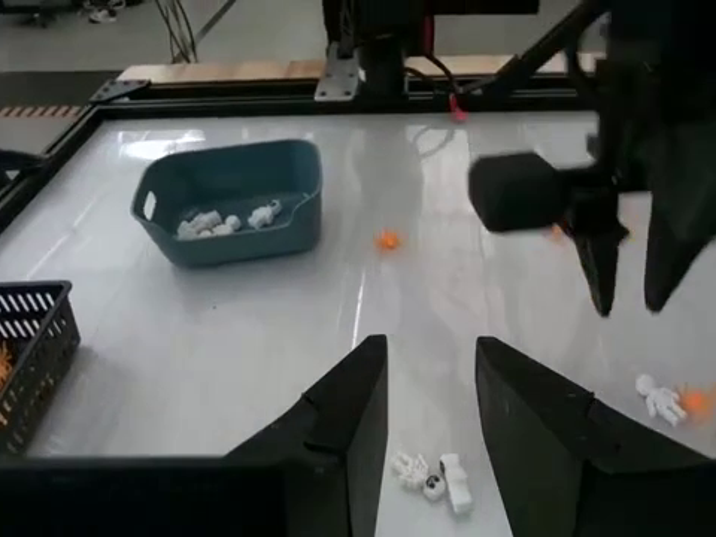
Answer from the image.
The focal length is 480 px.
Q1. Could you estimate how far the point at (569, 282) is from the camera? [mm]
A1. Estimated at 372 mm.

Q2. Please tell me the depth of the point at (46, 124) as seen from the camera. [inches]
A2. The point at (46, 124) sits about 97 in away.

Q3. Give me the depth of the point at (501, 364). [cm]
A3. About 9 cm.

